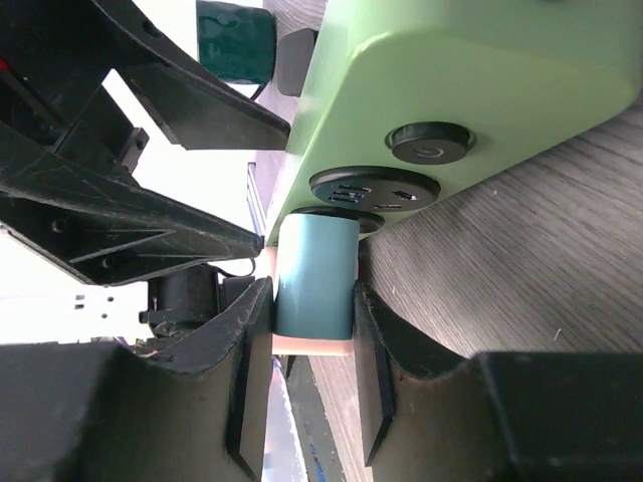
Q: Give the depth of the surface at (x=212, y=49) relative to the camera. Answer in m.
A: 0.418m.
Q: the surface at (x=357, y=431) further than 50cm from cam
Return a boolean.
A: False
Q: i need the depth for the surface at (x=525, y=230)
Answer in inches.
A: 4.6in.
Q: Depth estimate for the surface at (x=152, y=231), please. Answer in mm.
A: 164mm.
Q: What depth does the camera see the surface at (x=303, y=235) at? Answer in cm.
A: 13.3cm.
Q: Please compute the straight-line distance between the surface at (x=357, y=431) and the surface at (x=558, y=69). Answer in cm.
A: 25.2cm.
